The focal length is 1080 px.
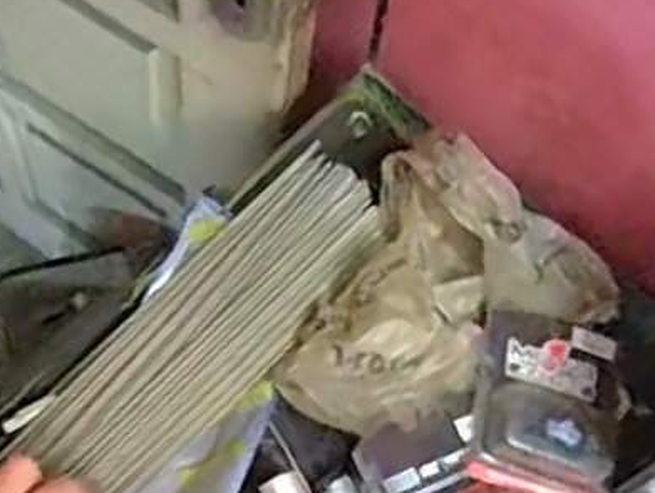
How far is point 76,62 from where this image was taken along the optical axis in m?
1.051

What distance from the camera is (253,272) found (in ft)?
2.464

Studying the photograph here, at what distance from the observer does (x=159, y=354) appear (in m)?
0.719

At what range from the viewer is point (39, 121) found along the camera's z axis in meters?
1.208

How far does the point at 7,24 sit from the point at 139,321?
464 millimetres

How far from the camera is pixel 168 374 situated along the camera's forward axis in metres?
0.715

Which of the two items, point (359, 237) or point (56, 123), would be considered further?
point (56, 123)

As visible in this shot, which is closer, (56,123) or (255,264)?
(255,264)

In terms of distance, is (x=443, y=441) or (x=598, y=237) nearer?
(x=443, y=441)

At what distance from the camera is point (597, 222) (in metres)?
0.818

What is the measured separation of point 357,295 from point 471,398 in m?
0.101

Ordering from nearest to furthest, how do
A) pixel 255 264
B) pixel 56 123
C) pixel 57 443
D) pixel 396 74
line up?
pixel 57 443, pixel 255 264, pixel 396 74, pixel 56 123

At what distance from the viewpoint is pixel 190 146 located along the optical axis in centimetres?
107.2

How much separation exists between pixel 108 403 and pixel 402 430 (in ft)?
0.636

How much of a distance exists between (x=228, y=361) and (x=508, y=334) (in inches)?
7.50

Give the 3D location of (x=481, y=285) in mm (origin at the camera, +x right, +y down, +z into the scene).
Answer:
(105, 28, 756)

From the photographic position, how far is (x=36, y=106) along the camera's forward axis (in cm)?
117.8

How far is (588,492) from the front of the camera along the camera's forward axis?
0.712 metres

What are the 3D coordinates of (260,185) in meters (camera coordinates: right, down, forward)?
(-0.048, -0.043, 0.774)

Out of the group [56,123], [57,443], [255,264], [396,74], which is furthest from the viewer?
[56,123]

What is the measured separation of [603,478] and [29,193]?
2.926 ft

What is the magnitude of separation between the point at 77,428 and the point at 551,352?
1.062 feet

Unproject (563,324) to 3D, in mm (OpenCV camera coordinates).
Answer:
(161, 54, 761)
